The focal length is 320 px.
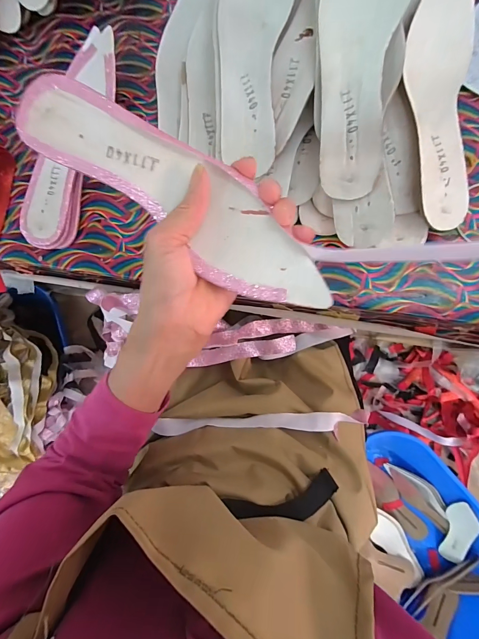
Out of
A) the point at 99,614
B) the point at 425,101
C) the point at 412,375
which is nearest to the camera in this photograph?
the point at 99,614

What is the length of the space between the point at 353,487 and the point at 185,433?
215 mm

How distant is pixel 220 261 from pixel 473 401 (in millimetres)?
1057

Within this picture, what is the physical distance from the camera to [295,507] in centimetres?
32.5

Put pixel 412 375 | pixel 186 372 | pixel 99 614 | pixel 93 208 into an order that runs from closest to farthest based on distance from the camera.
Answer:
1. pixel 99 614
2. pixel 93 208
3. pixel 186 372
4. pixel 412 375

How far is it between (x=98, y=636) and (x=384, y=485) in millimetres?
1010

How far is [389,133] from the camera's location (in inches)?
12.99

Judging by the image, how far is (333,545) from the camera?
259 millimetres

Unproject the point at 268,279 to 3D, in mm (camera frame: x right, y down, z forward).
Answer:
(21, -28, 221)

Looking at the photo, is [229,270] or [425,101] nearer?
[229,270]

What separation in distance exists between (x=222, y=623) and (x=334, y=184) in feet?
1.143

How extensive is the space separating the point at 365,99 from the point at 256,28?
13.8cm

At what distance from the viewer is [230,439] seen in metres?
0.372

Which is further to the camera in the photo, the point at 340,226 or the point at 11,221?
the point at 11,221

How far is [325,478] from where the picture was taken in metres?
0.367

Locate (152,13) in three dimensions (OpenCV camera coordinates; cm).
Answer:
(-11.9, -42.0, 43.3)

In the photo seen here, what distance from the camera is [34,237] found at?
395 mm

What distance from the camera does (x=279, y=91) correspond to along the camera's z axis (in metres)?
0.326

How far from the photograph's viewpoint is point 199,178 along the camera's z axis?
0.728 feet

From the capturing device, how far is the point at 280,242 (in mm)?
223

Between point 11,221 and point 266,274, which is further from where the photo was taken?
point 11,221

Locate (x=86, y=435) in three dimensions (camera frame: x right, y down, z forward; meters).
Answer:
(-0.142, 0.108, 0.294)

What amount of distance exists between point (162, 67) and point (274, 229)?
0.991 feet
